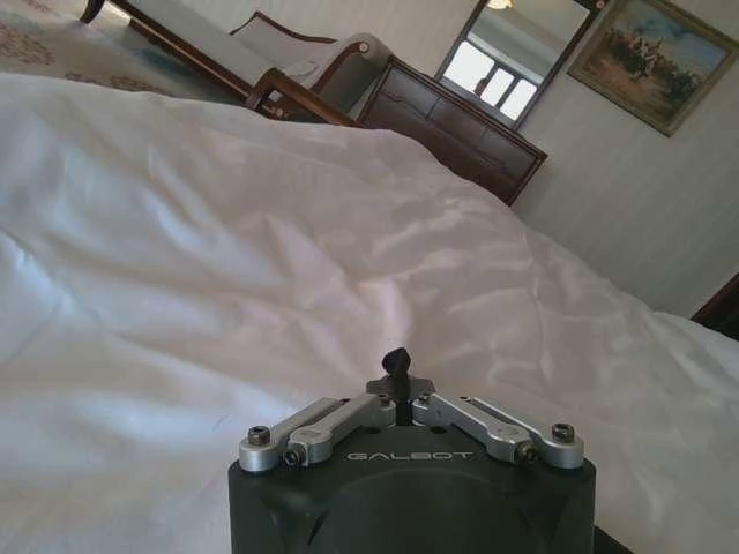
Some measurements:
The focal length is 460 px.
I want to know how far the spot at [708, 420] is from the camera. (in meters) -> Roughly 0.60m.
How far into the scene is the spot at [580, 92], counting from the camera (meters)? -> Depth: 3.02m.
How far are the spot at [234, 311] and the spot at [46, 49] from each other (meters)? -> About 2.69m.
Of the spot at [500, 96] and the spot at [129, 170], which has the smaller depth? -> It looks like the spot at [129, 170] is nearer.
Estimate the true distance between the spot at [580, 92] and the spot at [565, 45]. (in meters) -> roughly 0.32m
